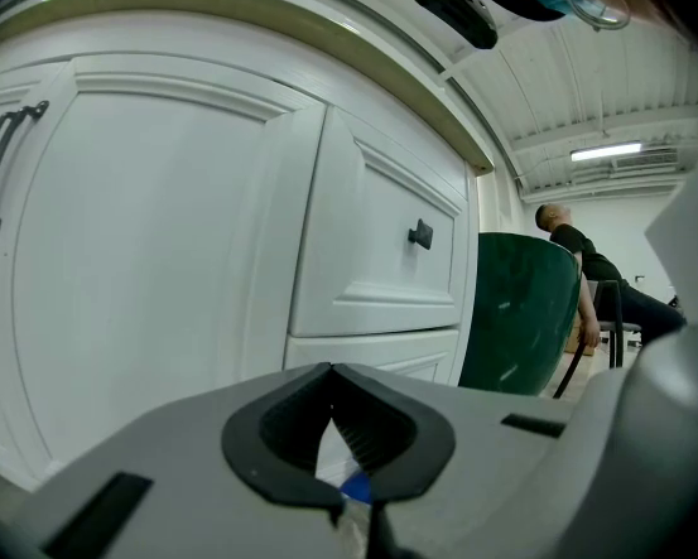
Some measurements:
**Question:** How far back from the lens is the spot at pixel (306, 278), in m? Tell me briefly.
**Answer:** About 0.148 m.

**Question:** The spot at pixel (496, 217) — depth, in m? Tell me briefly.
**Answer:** 2.052 m from the camera.

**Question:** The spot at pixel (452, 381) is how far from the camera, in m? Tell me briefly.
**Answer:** Roughly 0.318 m from the viewpoint.

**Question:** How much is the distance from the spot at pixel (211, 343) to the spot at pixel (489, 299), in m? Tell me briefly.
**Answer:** Somewhere around 0.774 m.

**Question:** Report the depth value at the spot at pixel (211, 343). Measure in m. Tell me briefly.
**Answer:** Maybe 0.112 m.

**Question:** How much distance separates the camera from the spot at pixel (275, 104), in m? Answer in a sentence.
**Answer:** I'd say 0.121 m.

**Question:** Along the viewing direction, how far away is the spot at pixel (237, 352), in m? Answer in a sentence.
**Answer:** It's roughly 0.122 m from the lens.

